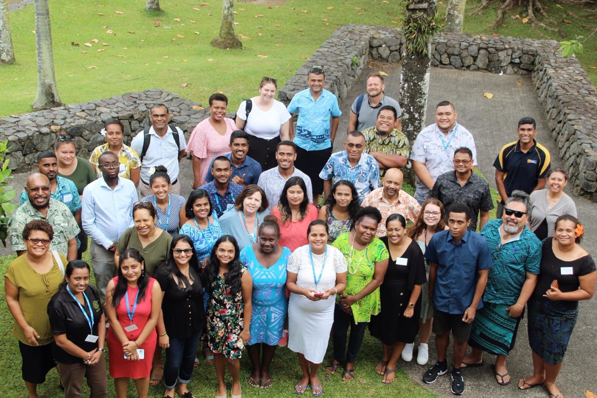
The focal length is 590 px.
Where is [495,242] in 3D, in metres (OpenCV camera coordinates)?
(1.81, 0.40, 5.39)

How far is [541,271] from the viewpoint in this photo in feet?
17.2

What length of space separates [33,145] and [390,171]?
601 centimetres

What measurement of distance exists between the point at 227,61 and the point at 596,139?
8657mm

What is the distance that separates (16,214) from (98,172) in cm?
128

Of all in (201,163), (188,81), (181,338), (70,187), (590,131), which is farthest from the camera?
(188,81)

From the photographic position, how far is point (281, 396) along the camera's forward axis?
17.6 ft

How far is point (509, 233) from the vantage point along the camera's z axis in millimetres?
5324

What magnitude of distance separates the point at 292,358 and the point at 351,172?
205cm

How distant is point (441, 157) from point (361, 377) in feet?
8.59

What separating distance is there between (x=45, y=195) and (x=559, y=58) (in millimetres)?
12439

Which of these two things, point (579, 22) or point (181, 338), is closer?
point (181, 338)

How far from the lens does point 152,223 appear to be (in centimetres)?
518

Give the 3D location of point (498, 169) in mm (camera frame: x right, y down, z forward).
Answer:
(2361, -350, 6957)

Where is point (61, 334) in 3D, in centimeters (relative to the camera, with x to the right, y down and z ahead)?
(-182, 104, 453)

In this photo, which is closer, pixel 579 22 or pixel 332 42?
pixel 332 42

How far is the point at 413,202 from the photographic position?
5.97 metres

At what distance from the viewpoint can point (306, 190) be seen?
5.93 metres

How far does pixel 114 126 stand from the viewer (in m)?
6.45

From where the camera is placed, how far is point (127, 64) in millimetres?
14305

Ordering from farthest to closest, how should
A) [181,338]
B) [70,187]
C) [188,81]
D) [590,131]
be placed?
[188,81] → [590,131] → [70,187] → [181,338]

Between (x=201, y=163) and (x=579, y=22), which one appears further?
(x=579, y=22)

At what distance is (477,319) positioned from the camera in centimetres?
561
